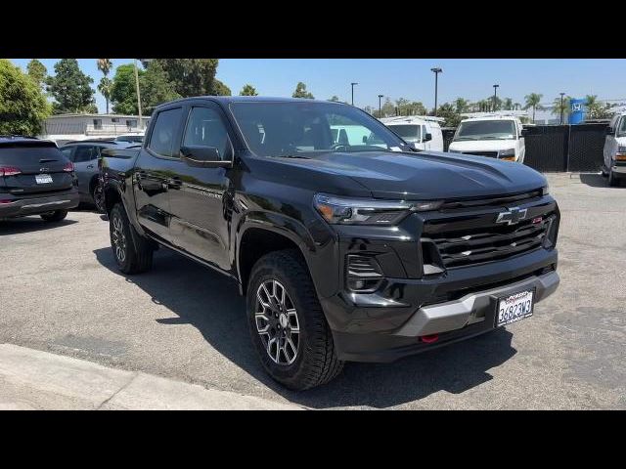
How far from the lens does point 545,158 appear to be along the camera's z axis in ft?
62.1

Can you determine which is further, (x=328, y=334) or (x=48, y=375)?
(x=48, y=375)

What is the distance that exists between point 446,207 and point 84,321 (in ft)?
11.8

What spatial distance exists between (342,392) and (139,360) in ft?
5.36

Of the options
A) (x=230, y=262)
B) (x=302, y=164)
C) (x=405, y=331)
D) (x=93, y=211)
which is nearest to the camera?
(x=405, y=331)

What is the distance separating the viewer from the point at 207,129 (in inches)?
172

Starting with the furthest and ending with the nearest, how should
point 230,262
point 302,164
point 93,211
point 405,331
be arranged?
1. point 93,211
2. point 230,262
3. point 302,164
4. point 405,331

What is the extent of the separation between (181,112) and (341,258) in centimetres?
285

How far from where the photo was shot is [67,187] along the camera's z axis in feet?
32.5

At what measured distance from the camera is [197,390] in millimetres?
3428

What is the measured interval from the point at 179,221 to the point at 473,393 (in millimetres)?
2882

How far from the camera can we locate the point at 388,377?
3.55 meters

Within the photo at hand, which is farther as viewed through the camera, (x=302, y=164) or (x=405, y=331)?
(x=302, y=164)

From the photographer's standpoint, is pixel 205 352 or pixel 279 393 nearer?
pixel 279 393

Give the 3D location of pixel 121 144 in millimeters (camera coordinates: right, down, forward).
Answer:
(-4097, -1939, 11070)

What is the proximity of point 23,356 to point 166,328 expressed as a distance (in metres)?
1.11

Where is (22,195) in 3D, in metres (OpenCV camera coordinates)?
(-5.18, -0.69, 9.20)

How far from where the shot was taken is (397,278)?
9.00ft

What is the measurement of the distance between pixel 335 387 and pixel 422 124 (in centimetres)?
1374

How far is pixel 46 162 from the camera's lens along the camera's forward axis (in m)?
9.62

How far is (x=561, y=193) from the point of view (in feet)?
43.0

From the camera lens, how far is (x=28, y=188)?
9305mm

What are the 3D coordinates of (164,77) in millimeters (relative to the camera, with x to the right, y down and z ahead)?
(-17370, -18402, 60562)
